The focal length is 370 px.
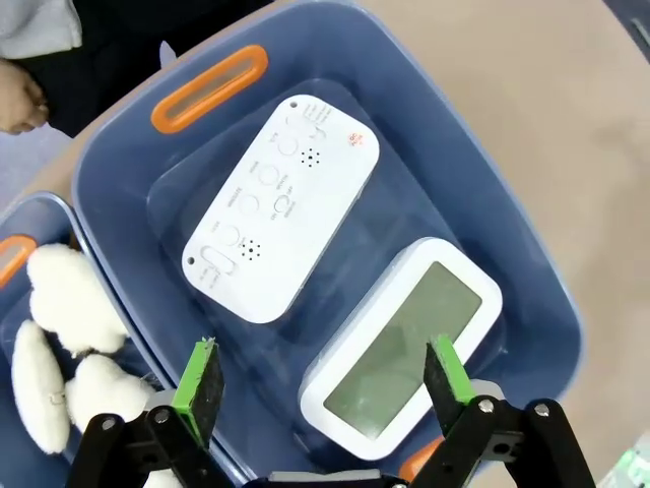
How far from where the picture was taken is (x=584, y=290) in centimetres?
27.6

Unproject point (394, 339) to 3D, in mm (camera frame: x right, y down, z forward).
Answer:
(41, 52, 209)

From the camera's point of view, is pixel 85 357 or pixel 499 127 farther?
pixel 499 127

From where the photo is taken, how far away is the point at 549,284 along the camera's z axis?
0.187 meters

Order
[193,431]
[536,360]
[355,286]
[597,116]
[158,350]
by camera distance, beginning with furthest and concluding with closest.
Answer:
[597,116] → [355,286] → [536,360] → [158,350] → [193,431]

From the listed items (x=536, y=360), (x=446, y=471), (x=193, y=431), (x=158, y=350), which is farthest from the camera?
(x=536, y=360)

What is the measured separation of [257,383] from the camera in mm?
251

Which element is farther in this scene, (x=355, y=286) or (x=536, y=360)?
(x=355, y=286)

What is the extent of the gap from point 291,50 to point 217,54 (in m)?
0.053

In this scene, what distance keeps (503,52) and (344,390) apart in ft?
1.060

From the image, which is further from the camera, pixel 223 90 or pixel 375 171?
pixel 375 171

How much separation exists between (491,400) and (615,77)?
0.427 m

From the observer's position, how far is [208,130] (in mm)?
245

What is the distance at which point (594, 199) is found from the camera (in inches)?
11.09

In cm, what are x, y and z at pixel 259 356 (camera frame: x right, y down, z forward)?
(-4.7, 7.6, 25.3)

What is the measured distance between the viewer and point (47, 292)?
20.8cm

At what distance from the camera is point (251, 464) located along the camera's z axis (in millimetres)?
168

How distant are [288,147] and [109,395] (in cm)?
20.1

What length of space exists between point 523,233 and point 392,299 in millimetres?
85

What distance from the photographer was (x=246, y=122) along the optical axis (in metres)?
0.261

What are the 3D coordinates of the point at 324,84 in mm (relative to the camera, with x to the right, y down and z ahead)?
(0, -127, 265)

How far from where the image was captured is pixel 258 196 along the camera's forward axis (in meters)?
0.208

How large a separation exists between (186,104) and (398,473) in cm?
27.1
